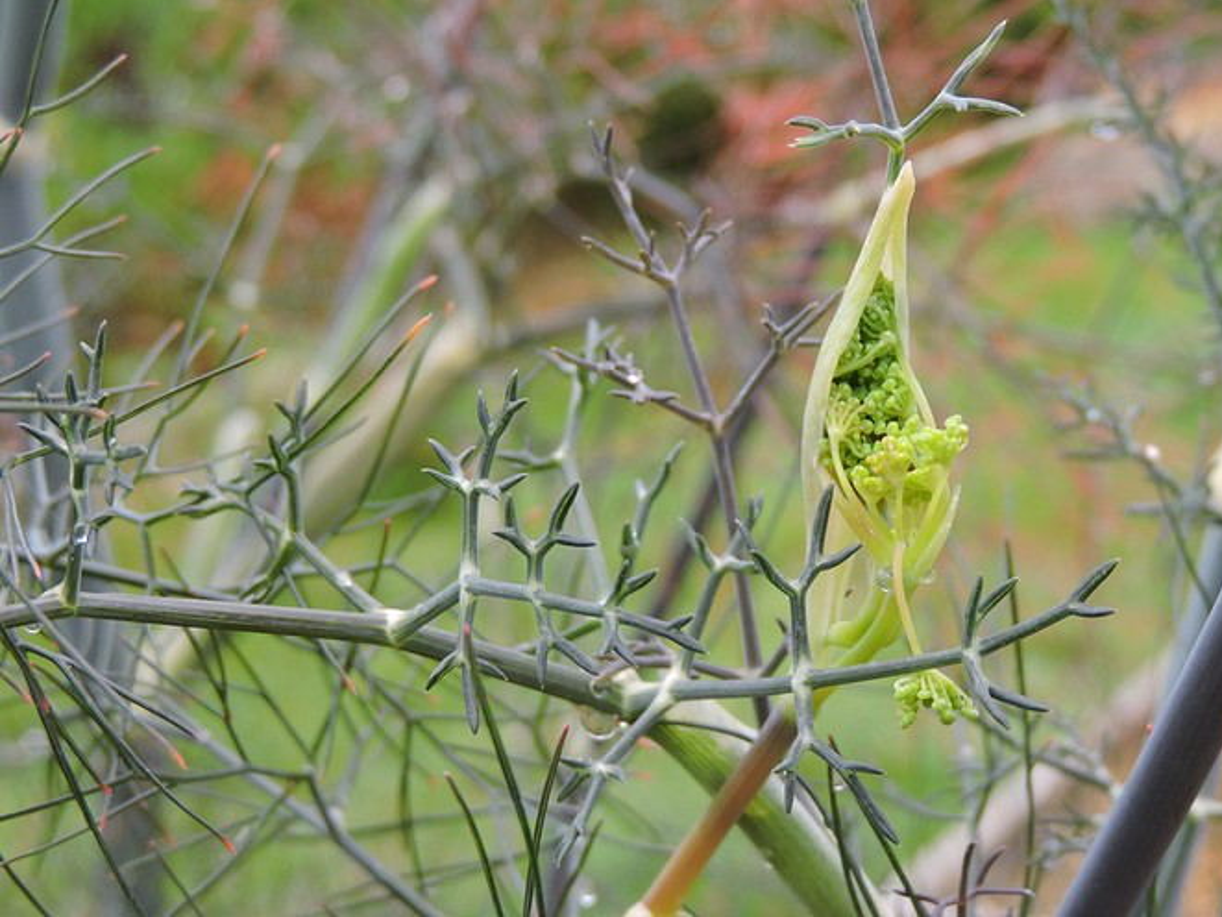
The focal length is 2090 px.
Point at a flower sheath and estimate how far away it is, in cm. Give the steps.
Position in the image: (880, 459)
Endpoints: (903, 171), (903, 720)
Apparent span = 720 − 171 = 549 px
Physical span ≈ 5.3 cm
Depth = focal length × physical span / apparent span = 2090 × 5.3 / 549 = 20.2 cm
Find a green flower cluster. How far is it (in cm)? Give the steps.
Position in the image: (886, 437)
Endpoints: (879, 278), (916, 577)
Apparent span = √((916 − 879)² + (577 − 278)²) = 301 px
Physical span ≈ 2.9 cm
Depth = focal length × physical span / apparent span = 2090 × 2.9 / 301 = 20.1 cm
